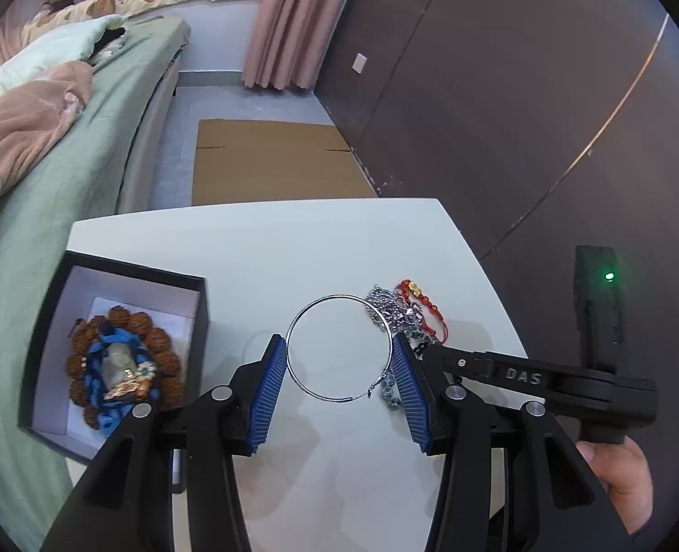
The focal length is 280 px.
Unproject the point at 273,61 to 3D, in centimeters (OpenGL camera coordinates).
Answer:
(-34.6, 112.7, -112.3)

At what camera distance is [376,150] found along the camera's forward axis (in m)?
1.044

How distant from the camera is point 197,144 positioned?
927 mm

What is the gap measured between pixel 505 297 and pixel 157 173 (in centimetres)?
116.6

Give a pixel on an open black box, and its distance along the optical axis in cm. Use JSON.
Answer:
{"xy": [113, 365], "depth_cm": 13.0}

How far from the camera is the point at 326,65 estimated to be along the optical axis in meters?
1.304

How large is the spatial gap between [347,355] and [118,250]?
21.5 cm

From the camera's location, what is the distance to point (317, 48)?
1.153 m

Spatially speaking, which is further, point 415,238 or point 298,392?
point 415,238

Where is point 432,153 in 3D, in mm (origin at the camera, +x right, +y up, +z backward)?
(298, 388, -793)

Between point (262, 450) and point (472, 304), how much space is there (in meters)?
0.252

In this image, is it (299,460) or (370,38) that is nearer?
(299,460)

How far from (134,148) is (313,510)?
0.721 meters

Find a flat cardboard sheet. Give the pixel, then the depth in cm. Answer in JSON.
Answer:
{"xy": [272, 160], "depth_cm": 100.5}

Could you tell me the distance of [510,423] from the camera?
2.40 inches

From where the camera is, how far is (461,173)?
0.713 metres

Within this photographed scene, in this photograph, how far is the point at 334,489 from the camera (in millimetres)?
152

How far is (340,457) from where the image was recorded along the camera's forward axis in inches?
6.57

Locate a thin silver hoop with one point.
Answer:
(339, 347)

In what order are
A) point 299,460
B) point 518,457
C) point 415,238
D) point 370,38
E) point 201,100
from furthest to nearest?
point 201,100 → point 370,38 → point 415,238 → point 299,460 → point 518,457
